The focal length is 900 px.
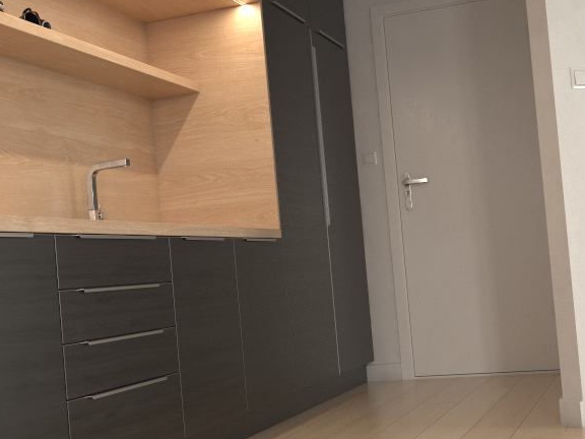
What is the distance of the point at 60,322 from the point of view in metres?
2.53

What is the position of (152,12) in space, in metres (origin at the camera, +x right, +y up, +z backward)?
(-0.63, 0.93, -4.16)

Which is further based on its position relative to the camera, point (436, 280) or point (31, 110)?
point (436, 280)

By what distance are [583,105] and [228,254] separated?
1.46 metres

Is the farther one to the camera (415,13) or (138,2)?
(415,13)

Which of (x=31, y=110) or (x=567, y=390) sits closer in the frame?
(x=567, y=390)

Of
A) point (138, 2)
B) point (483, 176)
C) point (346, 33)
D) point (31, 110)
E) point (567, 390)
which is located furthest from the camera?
point (346, 33)

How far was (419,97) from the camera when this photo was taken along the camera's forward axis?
5055 mm

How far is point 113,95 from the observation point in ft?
13.1

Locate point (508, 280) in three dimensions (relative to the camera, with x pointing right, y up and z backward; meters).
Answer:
(1.18, -0.33, -4.84)

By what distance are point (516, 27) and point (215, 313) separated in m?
2.53

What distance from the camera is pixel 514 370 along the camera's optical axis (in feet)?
15.8

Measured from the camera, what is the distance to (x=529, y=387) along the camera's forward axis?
426 centimetres

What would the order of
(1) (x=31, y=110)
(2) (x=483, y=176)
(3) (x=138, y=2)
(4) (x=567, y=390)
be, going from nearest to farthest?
(4) (x=567, y=390), (1) (x=31, y=110), (3) (x=138, y=2), (2) (x=483, y=176)

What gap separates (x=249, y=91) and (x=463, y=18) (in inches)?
60.5

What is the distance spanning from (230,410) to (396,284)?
1.89m

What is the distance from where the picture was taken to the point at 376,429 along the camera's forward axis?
3533mm

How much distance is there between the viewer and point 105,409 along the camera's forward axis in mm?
2673

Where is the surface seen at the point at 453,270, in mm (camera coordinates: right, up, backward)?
(895, -285, -4955)

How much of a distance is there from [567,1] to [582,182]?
2.20ft

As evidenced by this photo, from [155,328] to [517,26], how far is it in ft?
9.45

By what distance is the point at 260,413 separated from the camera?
3762mm

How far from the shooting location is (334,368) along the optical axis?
177 inches
